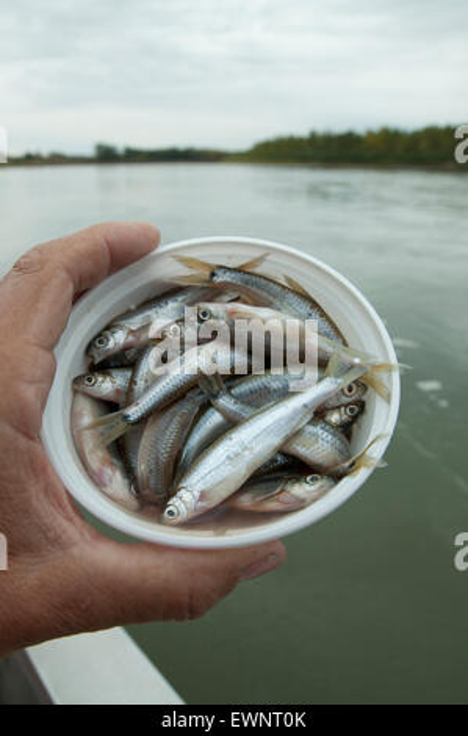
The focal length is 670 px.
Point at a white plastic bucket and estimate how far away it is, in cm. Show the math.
Position in the image: (146, 287)
Endpoints: (43, 437), (384, 328)
Size in the image = sqrt((384 - 43)^2 + (437 - 328)^2) = 358 px
Physical size: about 11.9 cm
Depth = focal length * physical size / size in the image = 670 * 11.9 / 358 = 22.3 cm
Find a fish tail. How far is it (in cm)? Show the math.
Position in the image: (110, 426)
Endpoints: (83, 431), (127, 422)
Size in the image = sqrt((127 - 83)^2 + (431 - 422)^2) = 45 px
Physical size: about 1.4 cm
Depth = focal length * physical size / size in the image = 670 * 1.4 / 45 = 20.8 cm
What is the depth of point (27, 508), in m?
0.18
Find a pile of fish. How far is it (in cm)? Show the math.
Position in the image: (219, 404)
Endpoints: (72, 414), (382, 382)
Size in the image = sqrt((382 - 72)^2 + (414 - 382)^2) = 312 px
Physical size: about 10.2 cm
Depth = focal length * physical size / size in the image = 670 * 10.2 / 312 = 21.9 cm
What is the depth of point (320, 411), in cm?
22.0
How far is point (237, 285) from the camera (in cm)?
23.4
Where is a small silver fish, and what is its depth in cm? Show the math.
Position in the image: (248, 450)
Endpoints: (163, 519), (362, 365)
Size in the image = sqrt((362 - 163)^2 + (519 - 365)^2) = 252 px
Physical size: about 7.6 cm
Depth = focal length * physical size / size in the image = 670 * 7.6 / 252 = 20.2 cm
